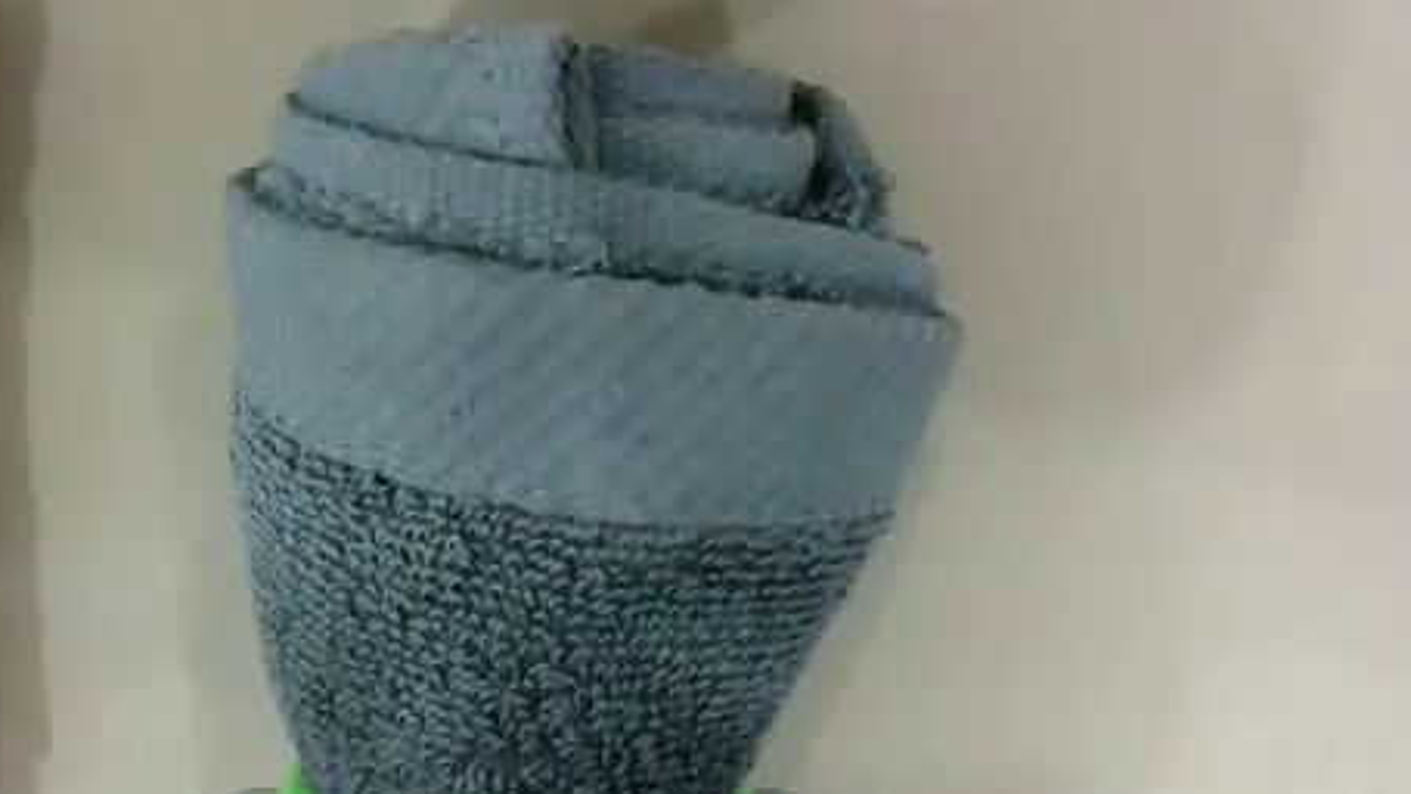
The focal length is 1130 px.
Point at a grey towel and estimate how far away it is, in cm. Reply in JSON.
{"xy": [593, 330], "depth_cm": 8.9}
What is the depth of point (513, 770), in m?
0.103
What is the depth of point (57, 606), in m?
0.214
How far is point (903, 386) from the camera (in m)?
0.099
